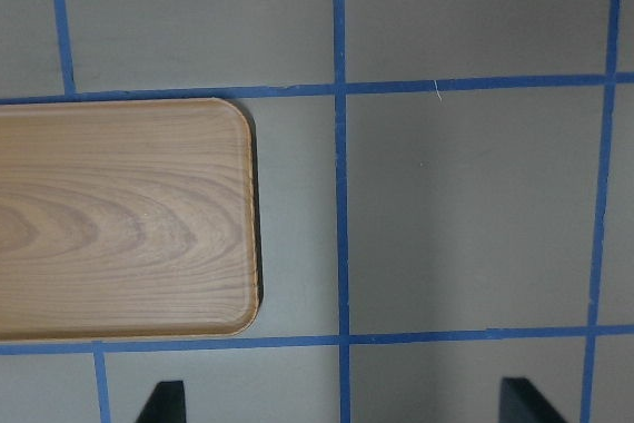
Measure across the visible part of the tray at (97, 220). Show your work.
Physical size ≈ 22.3 cm
Opposite edges: (94, 103), (100, 337)
Size in pixels = √((100 − 94)² + (337 − 103)²) = 234 px
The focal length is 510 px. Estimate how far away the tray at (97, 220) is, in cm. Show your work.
Depth = focal length × physical size ÷ size in pixels = 510 × 22.3 ÷ 234 = 48.6 cm
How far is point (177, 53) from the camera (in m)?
0.455
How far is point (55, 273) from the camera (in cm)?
48.9
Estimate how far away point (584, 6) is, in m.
0.446
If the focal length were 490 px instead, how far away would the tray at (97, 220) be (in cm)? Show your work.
Depth = focal length × physical size ÷ size in pixels = 490 × 22.3 ÷ 234 = 46.7 cm
